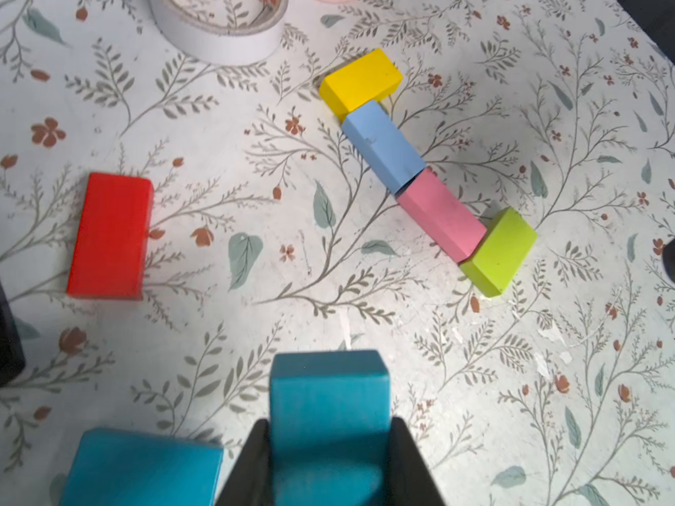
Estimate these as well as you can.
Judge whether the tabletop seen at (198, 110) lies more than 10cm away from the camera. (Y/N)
Y

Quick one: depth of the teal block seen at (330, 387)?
Around 8.3cm.

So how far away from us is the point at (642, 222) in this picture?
Depth: 32.8cm.

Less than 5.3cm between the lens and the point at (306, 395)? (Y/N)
N

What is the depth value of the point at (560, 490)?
That's 22.6cm.

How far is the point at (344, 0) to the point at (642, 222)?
Roughly 32.9cm in a straight line.

